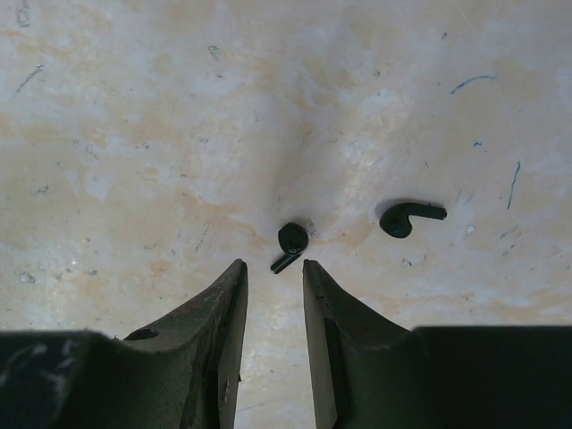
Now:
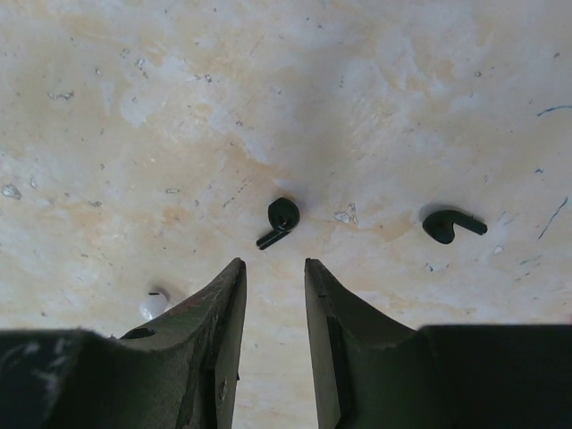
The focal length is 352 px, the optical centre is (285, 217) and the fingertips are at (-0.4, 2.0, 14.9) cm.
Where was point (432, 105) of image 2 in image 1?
[345, 112]
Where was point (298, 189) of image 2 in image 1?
[254, 219]
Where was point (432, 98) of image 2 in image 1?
[343, 107]
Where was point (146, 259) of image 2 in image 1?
[148, 311]
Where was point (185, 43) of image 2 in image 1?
[118, 122]
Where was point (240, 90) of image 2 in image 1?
[175, 148]
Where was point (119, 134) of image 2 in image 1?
[92, 210]
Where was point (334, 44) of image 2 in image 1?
[238, 86]
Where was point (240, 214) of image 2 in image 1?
[213, 253]
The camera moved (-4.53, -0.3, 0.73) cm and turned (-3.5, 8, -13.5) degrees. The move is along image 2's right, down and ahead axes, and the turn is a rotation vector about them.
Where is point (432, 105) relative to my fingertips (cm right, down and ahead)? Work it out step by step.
Match in image 1: (345, 112)
Lens distortion: small
Without the rotation = (345, 112) rotated by (3.5, -8, 13.5) degrees = (322, 102)
Disparity in x = 322 - 432 = -110 px
Pixels from centre = 322 - 285 = 37 px
Depth = (focal length · move right - pixels from centre · move ahead) / disparity = (352 · (-4.53) - 37 · 0.73) / (-110) = (-1594.56 - 27.01) / (-110) = -1621.57 / (-110) = 14.7 cm
Right of the camera = (x - centre x) · depth / focal length = (432 - 285) · 14.7 / 352 = 6.1 cm
Down from the camera = (y - centre y) · depth / focal length = (105 - 217) · 14.7 / 352 = -4.7 cm
From the fingertips = (right, down, depth) - fingertips = (6.1, -4.7, 14.7) - (-0.4, 2.0, 14.9) = (6.5, -6.7, -0.2) cm
Between the fingers? no
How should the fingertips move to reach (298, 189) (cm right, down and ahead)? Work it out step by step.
Match in image 1: (254, 219)
Lens distortion: small
Without the rotation = (254, 219) rotated by (3.5, -8, 13.5) degrees = (207, 184)
Disparity in x = 207 - 298 = -91 px
Pixels from centre = 207 - 285 = -78 px
Depth = (focal length · move right - pixels from centre · move ahead) / disparity = (352 · (-4.53) - (-78) · 0.73) / (-91) = (-1594.56 - (-56.94)) / (-91) = -1537.62 / (-91) = 16.9 cm
Right of the camera = (x - centre x) · depth / focal length = (298 - 285) · 16.9 / 352 = 0.6 cm
Down from the camera = (y - centre y) · depth / focal length = (189 - 217) · 16.9 / 352 = -1.3 cm
From the fingertips = (right, down, depth) - fingertips = (0.6, -1.3, 16.9) - (-0.4, 2.0, 14.9) = (1.0, -3.3, 2.0) cm
Between the fingers? no
